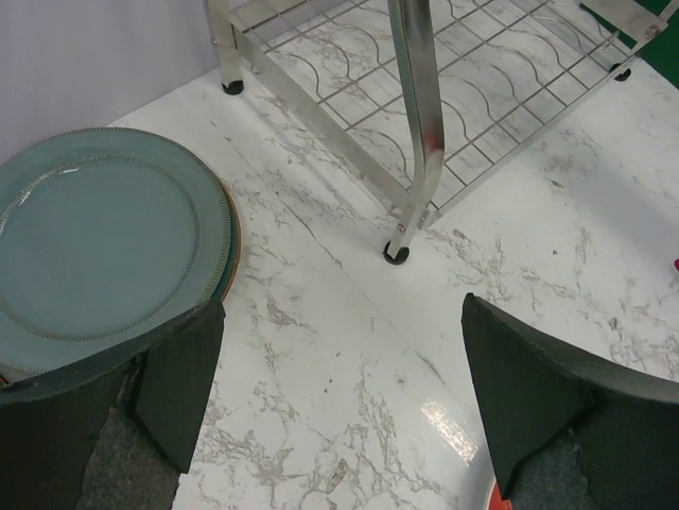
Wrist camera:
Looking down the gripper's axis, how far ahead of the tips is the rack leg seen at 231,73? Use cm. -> 34.9
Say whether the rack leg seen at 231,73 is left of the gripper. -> Yes
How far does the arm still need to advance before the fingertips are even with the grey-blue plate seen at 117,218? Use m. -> 0.176
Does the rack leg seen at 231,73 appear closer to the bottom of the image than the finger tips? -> No
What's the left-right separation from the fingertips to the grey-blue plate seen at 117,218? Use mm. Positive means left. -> +198
